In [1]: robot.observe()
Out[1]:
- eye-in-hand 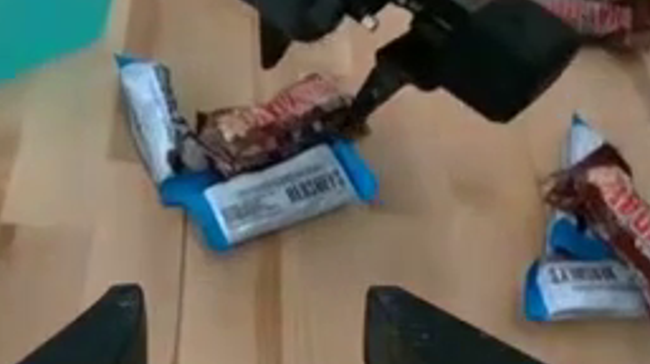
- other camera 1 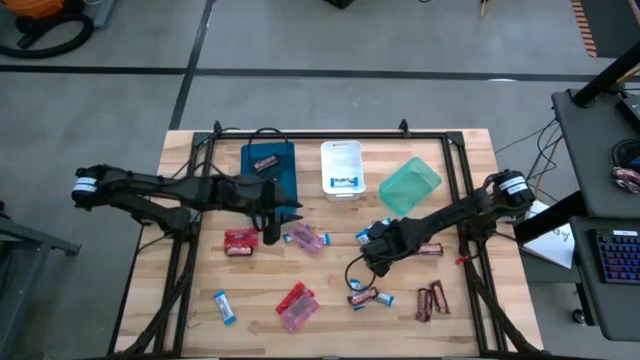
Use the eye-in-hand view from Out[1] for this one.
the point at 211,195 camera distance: 38 cm
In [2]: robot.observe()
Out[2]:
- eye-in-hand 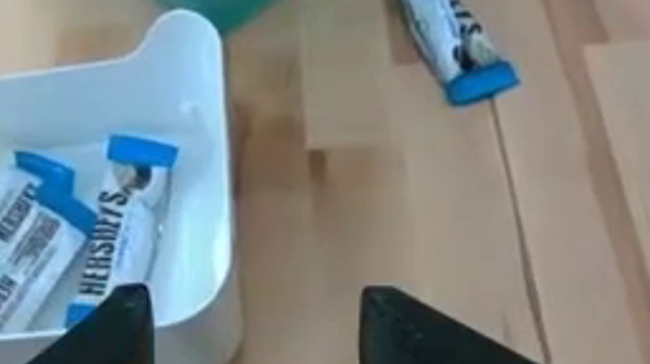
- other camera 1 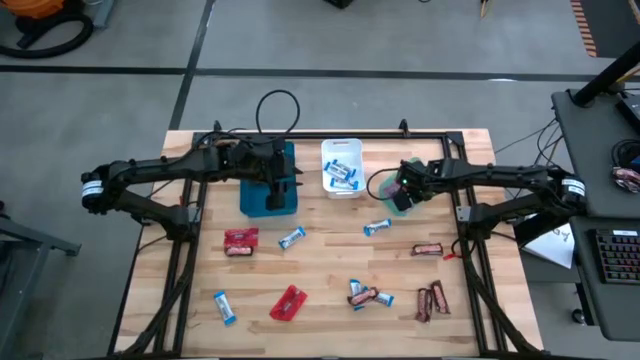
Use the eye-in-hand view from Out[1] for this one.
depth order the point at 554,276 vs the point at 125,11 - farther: The point at 125,11
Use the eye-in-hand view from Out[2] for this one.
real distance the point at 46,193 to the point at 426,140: 18 cm
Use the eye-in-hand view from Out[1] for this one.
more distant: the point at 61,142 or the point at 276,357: The point at 61,142
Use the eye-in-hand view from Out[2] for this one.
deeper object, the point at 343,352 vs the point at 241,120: The point at 241,120
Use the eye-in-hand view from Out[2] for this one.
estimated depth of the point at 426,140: 39 cm
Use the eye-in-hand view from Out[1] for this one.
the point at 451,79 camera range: 34 cm
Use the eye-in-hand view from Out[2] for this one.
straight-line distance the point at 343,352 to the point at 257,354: 4 cm
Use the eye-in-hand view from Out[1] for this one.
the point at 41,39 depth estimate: 42 cm
